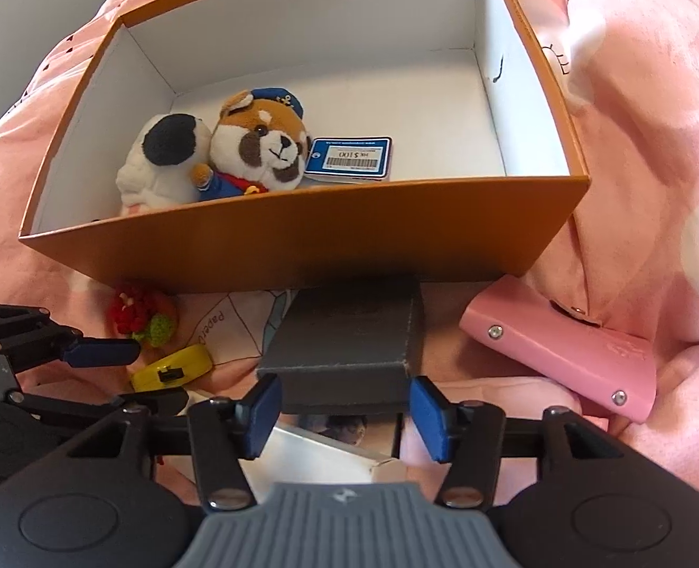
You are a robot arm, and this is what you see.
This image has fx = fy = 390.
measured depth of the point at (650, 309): 169 mm.
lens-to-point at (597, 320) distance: 191 mm.
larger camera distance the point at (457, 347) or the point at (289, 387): The point at (457, 347).
